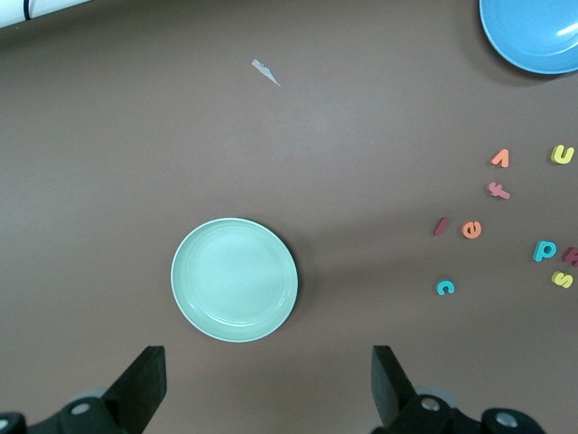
Q: Judging by the image, how wide do you think the blue plate @ x=233, y=273 is (inches)? A rough figure will do. Tell me briefly.
A: The blue plate @ x=233, y=273: about 8 in.
